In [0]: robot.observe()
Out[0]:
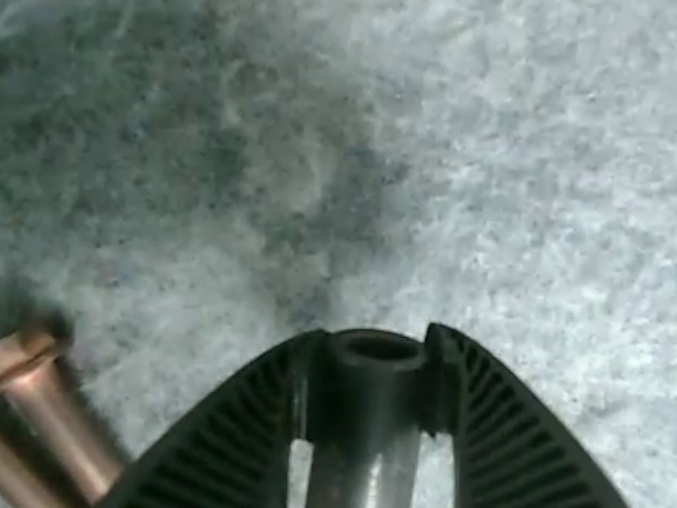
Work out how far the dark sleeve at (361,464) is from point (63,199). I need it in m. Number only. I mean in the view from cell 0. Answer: 0.09
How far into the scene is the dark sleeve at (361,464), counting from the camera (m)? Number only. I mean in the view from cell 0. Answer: 0.12
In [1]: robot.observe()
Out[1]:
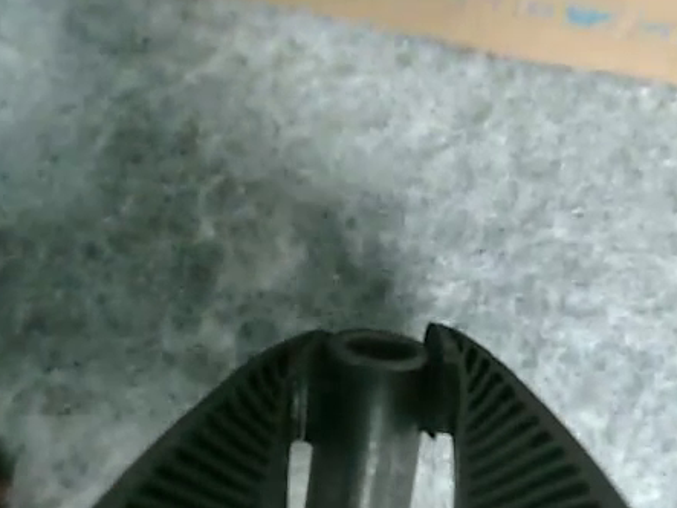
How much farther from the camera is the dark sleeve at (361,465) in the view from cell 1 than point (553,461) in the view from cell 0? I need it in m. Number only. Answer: 0.02
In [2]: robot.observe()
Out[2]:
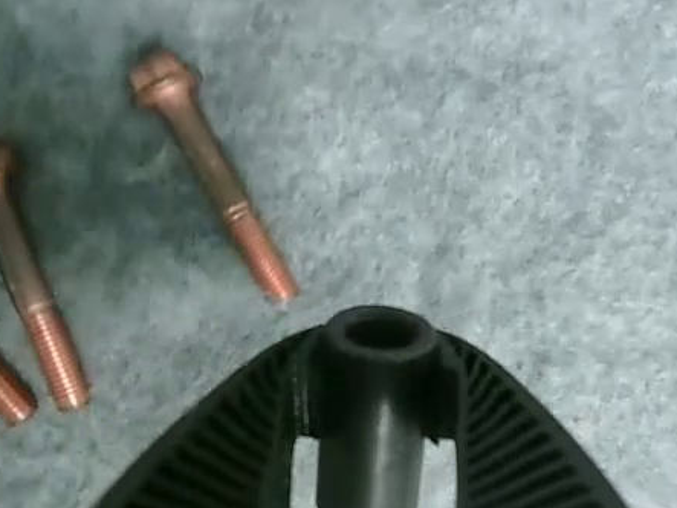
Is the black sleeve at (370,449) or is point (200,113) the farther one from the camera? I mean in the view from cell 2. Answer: point (200,113)
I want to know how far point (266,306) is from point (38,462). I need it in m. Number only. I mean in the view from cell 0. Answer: 0.06
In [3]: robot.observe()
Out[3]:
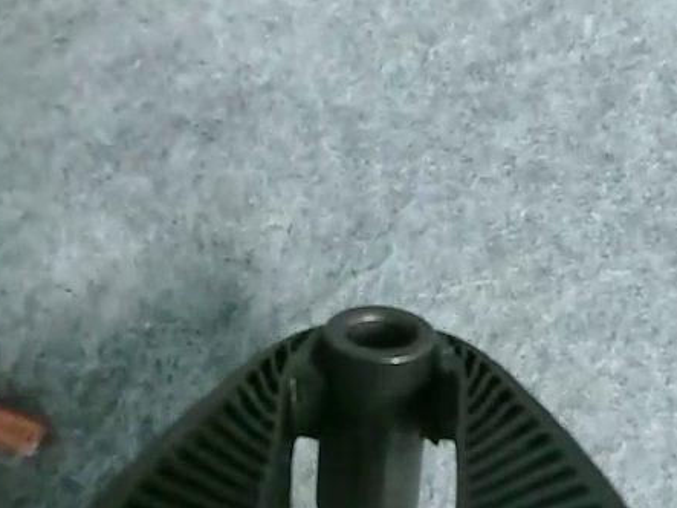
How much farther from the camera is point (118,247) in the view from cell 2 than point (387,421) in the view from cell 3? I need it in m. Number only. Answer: 0.08
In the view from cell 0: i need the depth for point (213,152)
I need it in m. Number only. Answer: 0.15
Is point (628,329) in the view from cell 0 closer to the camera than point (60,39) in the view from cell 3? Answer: Yes.
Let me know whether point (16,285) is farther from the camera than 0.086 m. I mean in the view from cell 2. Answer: Yes.
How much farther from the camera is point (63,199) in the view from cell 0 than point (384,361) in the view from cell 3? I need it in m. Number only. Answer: 0.05
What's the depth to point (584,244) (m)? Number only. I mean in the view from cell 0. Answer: 0.15
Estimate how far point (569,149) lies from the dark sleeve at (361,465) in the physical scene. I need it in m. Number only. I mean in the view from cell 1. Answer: 0.08
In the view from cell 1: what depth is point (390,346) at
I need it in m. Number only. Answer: 0.12
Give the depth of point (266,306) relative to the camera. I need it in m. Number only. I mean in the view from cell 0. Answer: 0.16
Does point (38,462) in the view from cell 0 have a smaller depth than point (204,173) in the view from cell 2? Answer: Yes.
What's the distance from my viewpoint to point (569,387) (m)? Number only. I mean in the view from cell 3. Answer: 0.17
